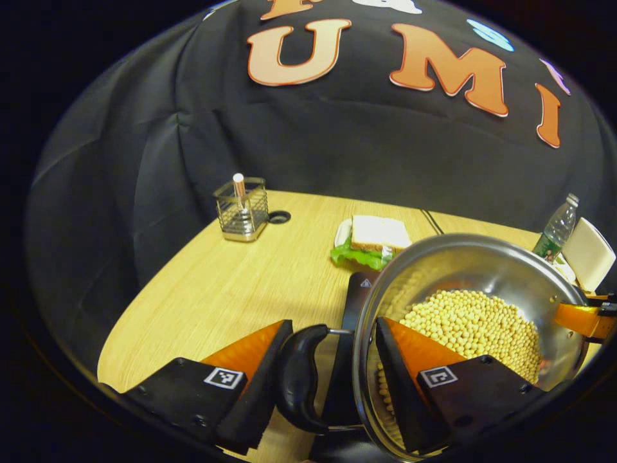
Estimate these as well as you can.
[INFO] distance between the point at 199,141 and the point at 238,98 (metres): 0.242
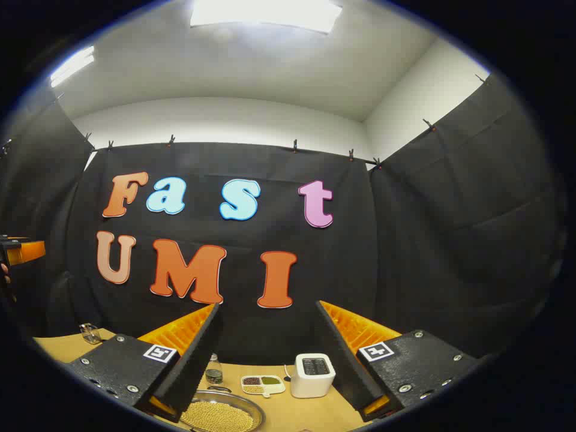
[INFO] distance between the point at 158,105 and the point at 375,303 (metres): 2.685
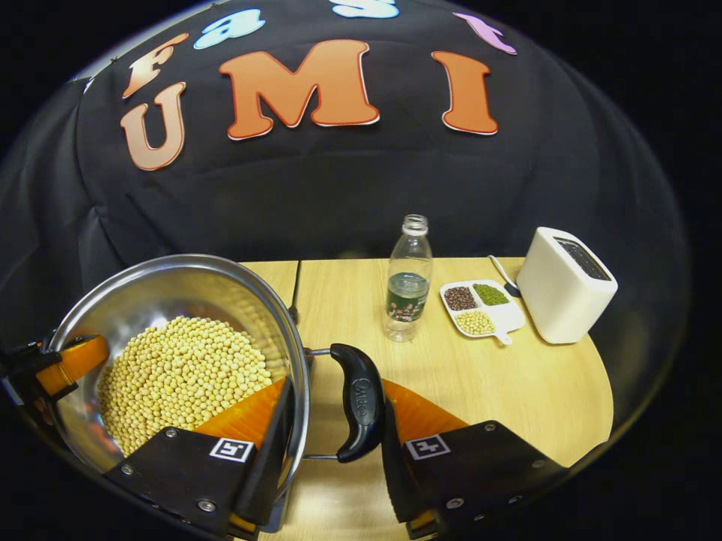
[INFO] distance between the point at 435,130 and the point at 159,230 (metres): 0.696
